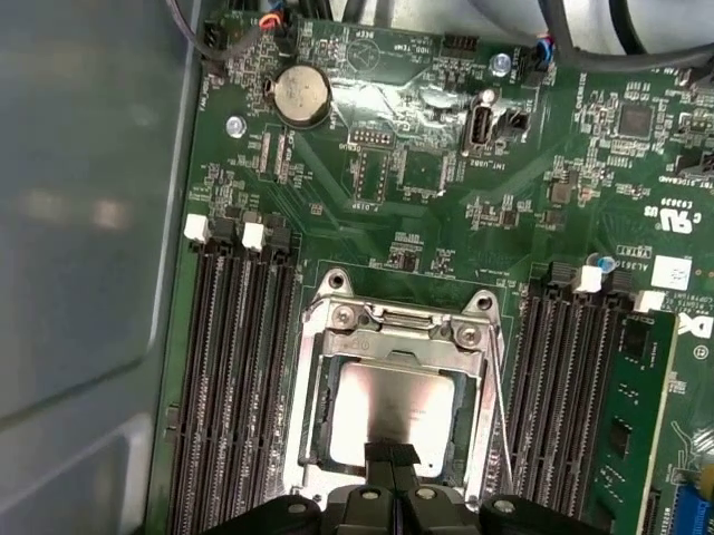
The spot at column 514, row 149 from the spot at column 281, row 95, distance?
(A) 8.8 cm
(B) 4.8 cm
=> A
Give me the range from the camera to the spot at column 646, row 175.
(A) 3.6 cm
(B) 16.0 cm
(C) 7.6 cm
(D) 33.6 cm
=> B
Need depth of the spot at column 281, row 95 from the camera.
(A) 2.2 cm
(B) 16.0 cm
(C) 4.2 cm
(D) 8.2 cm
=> B
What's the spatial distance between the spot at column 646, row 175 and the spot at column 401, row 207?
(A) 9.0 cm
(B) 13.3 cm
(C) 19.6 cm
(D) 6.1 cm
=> A
